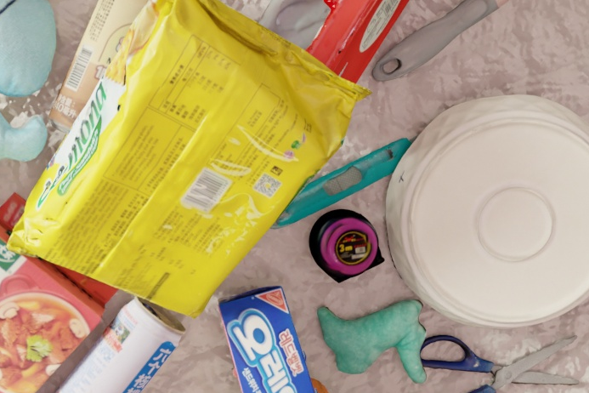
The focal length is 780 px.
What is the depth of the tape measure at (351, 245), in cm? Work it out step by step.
Edges: (326, 212), (358, 275)
Physical size across the line of sight ≈ 5.9 cm
Apparent size = √((358 - 326)² + (275 - 212)²) = 71 px
Depth = focal length × physical size / apparent size = 780 × 5.9 / 71 = 64.8 cm
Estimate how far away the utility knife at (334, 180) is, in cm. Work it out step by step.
Edges: (272, 227), (410, 141)
Physical size across the line of sight ≈ 13.7 cm
Apparent size = √((410 - 272)² + (227 - 141)²) = 163 px
Depth = focal length × physical size / apparent size = 780 × 13.7 / 163 = 65.6 cm
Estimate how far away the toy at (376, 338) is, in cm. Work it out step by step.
Edges: (322, 337), (425, 337)
Physical size across the line of sight ≈ 8.9 cm
Apparent size = 425 - 322 = 103 px
Depth = focal length × physical size / apparent size = 780 × 8.9 / 103 = 67.4 cm
